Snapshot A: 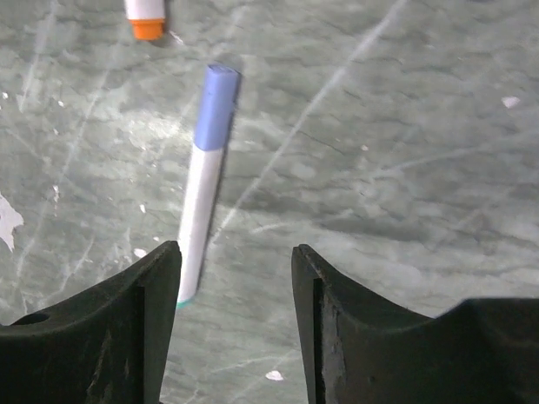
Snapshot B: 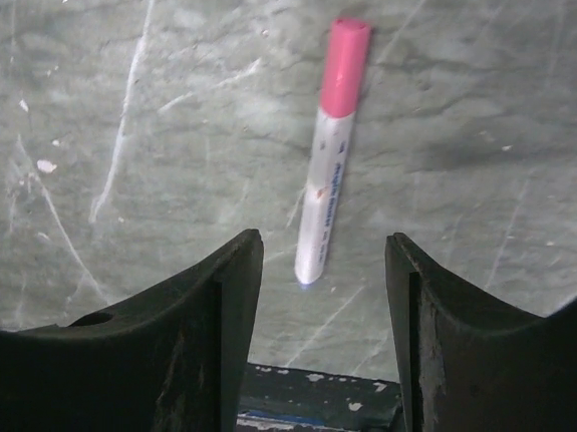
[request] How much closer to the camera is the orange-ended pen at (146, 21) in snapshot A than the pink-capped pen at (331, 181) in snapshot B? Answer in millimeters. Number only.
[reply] 42
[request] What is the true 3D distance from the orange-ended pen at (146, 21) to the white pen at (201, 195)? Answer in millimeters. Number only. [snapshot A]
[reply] 71
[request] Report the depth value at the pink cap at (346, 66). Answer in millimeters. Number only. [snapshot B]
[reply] 140
